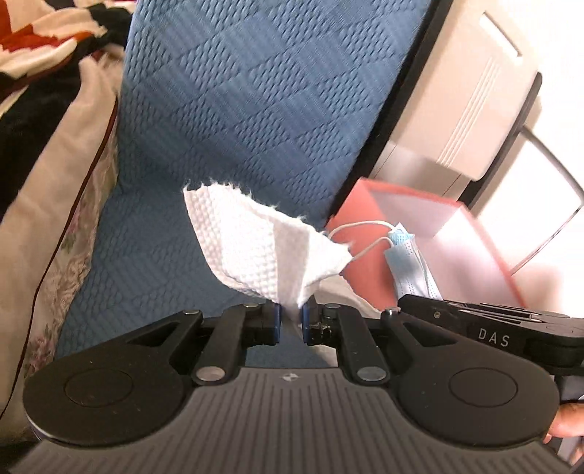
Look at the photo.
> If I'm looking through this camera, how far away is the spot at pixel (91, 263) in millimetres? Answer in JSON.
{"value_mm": 269}
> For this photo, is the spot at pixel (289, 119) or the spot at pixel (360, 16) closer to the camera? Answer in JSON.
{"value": "spot at pixel (360, 16)"}
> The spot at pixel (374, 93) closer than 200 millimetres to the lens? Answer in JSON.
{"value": false}
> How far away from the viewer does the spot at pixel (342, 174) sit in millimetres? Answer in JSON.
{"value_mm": 398}
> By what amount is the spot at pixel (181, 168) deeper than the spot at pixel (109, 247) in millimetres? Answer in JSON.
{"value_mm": 67}
